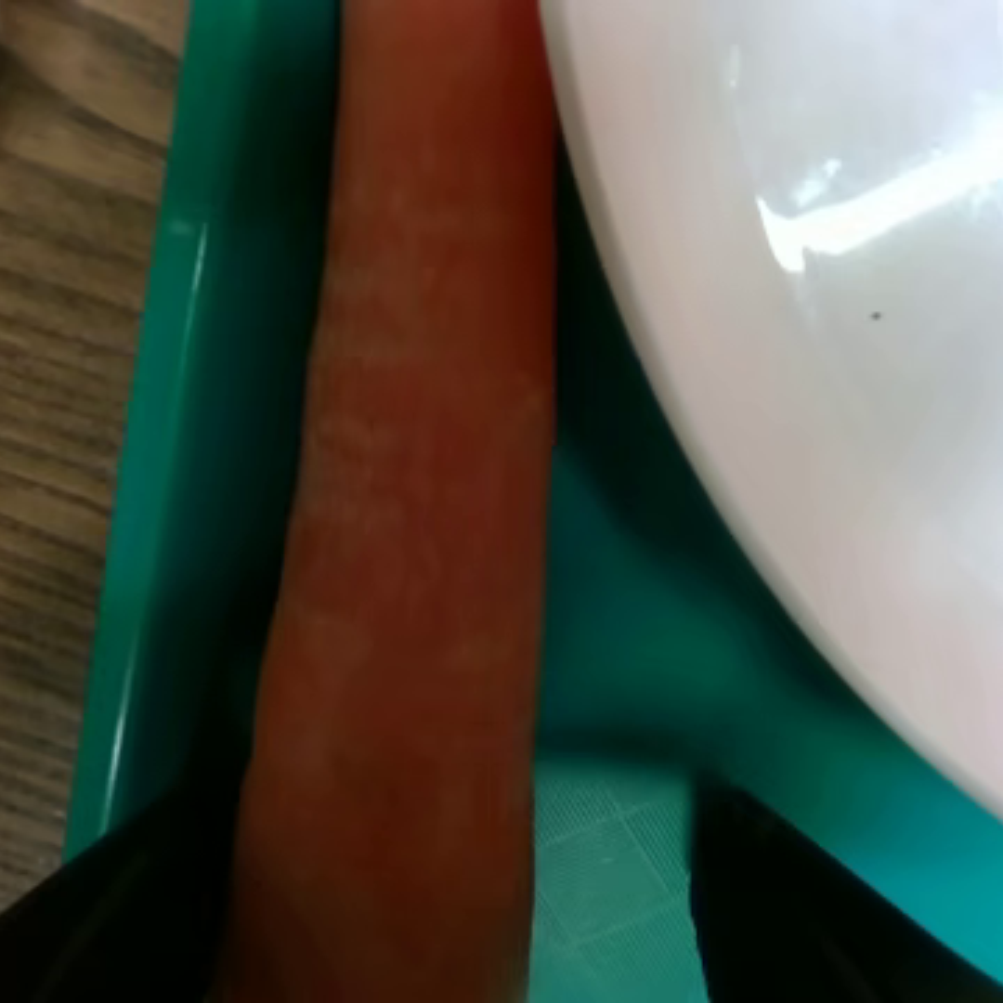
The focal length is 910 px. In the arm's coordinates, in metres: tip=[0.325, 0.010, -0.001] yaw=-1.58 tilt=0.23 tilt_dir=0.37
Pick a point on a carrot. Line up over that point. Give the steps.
Carrot: pixel (380, 915)
Where the gripper would land: (456, 824)
Error right in the picture ≈ -0.003 m
Error up in the picture ≈ 0.008 m (as if seen from straight overhead; perspective puts the point's pixel below the landing spot)
Picture right, in the arm's axes = (cos(yaw), sin(yaw)) = (cos(-1.58), sin(-1.58)) = (-0.009, -1.000)
Picture up, in the arm's axes = (-sin(yaw), cos(yaw)) = (1.000, -0.009)
Move = error right × picture right + error up × picture up = -0.003 × (-0.009, -1.000) + 0.008 × (1.000, -0.009) = (0.008, 0.003) m
Target = tip + move = (0.325, 0.010) + (0.008, 0.003) = (0.333, 0.013) m
Length of the move = √(0.008² + 0.003²) = 0.009 m
Lined up already (within 0.02 m)? 0.009 < 0.02, so yes
